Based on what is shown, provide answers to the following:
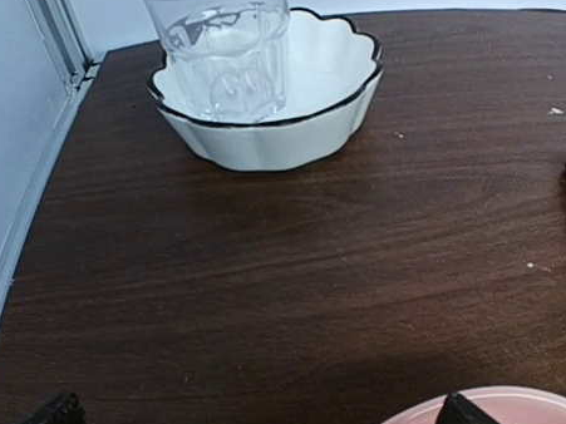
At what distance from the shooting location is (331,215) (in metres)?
0.215

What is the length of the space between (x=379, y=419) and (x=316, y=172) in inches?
5.39

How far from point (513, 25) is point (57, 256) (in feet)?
1.414

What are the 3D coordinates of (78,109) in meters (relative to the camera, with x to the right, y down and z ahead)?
(-0.170, -0.085, 0.317)

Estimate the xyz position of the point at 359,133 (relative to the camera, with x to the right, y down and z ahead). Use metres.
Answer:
(0.048, -0.048, 0.255)

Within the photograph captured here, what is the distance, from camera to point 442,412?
0.094m

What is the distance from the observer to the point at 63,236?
22.4 cm

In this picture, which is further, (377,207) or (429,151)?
(429,151)

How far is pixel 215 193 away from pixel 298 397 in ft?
0.399

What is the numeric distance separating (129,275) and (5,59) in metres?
0.249

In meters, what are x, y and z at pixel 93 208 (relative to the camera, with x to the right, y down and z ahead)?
(-0.114, -0.002, 0.236)

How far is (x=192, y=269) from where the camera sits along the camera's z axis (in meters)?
0.202

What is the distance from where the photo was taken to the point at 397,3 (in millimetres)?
393

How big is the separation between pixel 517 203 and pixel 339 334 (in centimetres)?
12.3

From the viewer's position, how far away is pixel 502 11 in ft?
1.201

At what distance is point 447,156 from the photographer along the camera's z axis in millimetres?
235

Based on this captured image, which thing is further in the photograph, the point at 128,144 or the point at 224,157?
the point at 128,144

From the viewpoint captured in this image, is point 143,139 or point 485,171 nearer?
point 485,171

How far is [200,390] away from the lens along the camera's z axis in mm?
161

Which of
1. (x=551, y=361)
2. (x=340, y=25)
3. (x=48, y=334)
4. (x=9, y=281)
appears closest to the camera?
(x=551, y=361)

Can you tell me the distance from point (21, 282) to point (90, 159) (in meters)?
0.101

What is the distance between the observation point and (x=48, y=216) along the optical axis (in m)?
0.236

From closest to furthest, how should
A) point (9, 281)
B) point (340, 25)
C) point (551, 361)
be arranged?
point (551, 361) < point (9, 281) < point (340, 25)
